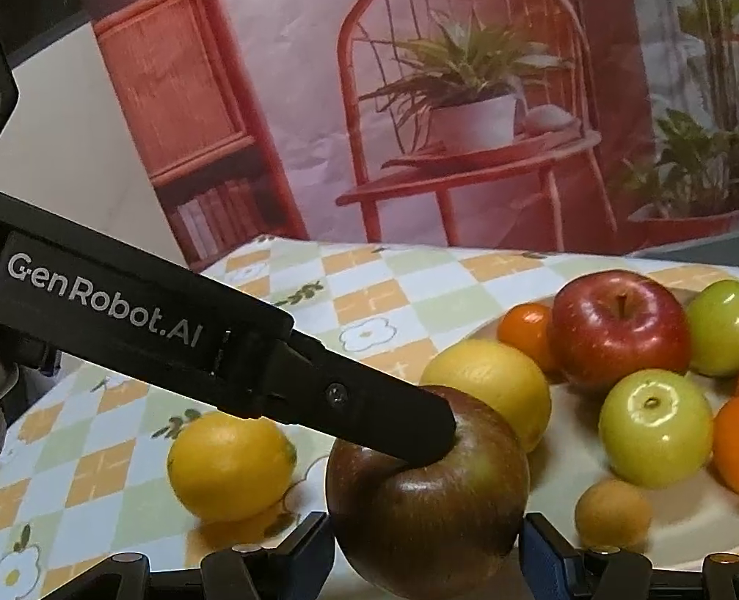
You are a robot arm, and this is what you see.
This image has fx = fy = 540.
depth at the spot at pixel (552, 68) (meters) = 0.828
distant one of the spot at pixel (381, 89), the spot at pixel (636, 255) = spot at pixel (636, 255)
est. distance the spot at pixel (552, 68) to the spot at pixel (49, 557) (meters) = 0.925
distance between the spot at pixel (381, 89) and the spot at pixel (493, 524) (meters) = 0.809
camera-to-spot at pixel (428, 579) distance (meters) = 0.118
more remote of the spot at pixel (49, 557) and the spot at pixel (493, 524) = spot at pixel (49, 557)
